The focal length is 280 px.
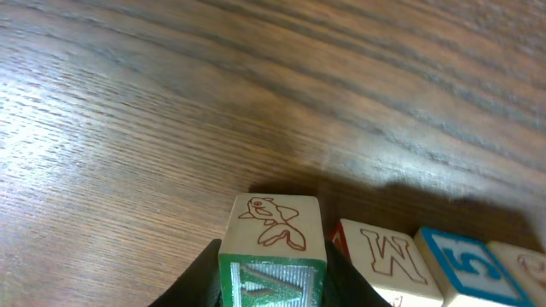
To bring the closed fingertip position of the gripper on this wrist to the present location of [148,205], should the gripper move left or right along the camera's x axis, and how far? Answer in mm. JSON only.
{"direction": "left", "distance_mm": 50}

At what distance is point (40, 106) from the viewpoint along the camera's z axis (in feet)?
0.308

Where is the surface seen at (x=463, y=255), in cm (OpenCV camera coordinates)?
(7.0, 3.7, 10.0)

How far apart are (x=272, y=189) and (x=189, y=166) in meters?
0.032

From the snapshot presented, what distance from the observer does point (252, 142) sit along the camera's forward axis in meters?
0.096

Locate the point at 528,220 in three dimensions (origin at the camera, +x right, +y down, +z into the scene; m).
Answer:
(0.099, 0.026, 0.105)

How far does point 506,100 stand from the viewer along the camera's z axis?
0.278 feet

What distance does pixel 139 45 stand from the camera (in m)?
0.083

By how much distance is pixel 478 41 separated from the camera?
0.255ft

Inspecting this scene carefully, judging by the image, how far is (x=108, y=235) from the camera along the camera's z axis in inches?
4.77

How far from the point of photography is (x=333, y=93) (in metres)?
0.087

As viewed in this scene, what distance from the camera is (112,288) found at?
0.139 metres

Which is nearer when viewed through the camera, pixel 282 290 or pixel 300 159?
pixel 282 290

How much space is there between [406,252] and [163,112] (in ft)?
0.328

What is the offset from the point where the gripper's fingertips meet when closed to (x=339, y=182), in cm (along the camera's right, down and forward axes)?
(2.5, -2.4, 0.7)

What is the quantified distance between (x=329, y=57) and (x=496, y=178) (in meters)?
0.075

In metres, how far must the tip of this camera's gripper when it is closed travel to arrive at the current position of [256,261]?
0.022

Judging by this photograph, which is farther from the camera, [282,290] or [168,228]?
[168,228]

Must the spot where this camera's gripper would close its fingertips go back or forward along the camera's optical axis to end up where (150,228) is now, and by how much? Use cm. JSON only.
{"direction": "forward", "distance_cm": 2.3}

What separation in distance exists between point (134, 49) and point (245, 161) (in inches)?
1.97

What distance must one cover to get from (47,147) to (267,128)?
0.270ft

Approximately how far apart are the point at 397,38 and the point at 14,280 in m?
0.203

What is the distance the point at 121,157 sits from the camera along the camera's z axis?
0.102m

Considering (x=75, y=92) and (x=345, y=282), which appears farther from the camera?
(x=75, y=92)

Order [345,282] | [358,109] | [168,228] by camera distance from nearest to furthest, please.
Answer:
1. [345,282]
2. [358,109]
3. [168,228]

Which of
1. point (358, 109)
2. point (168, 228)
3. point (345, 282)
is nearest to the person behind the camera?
point (345, 282)

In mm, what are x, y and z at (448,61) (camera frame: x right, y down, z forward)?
(52, -27, 81)
